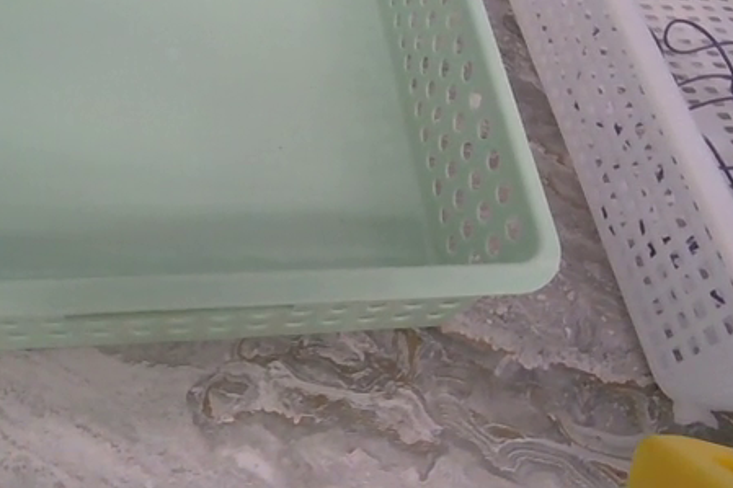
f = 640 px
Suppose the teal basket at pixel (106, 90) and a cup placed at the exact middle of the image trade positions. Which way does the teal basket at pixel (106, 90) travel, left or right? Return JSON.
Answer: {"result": "right"}
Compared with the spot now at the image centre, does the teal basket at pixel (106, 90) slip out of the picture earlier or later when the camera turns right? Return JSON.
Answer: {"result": "earlier"}
